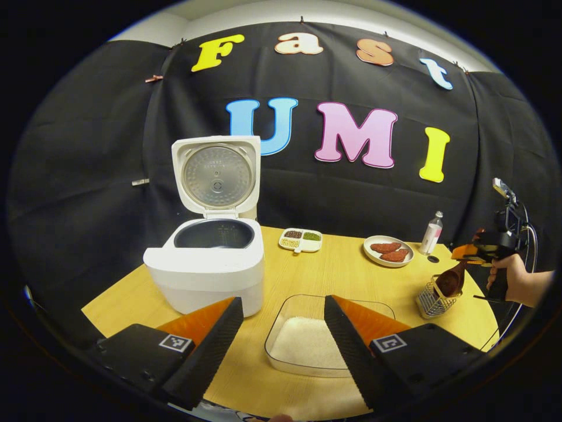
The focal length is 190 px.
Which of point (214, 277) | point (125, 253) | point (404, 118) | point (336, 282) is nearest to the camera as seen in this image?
point (214, 277)

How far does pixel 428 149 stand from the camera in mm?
607

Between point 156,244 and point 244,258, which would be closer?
point 244,258

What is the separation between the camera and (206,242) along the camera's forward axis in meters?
0.524

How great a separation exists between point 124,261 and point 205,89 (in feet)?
3.640

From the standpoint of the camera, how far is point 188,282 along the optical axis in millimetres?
267

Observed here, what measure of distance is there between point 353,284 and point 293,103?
2.655ft

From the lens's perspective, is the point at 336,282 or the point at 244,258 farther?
the point at 336,282

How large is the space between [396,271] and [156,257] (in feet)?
2.168

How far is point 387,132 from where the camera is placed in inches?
24.97

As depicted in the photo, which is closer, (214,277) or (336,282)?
(214,277)

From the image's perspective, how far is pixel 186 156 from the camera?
0.432 meters

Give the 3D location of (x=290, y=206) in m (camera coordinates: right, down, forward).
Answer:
(0.041, -0.023, 0.838)

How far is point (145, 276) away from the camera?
1.403 ft

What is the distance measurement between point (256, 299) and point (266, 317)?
86 millimetres

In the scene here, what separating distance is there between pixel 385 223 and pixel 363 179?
25.1 centimetres

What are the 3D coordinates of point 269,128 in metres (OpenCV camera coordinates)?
(-0.050, -0.409, 0.747)

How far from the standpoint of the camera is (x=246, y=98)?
0.706m

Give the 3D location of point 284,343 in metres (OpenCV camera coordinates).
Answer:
(0.007, 0.282, 0.268)

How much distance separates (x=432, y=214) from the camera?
69.0 centimetres

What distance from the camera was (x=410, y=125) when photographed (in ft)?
1.947

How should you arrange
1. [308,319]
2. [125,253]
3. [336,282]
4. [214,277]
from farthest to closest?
1. [125,253]
2. [336,282]
3. [308,319]
4. [214,277]

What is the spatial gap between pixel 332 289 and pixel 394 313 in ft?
0.617
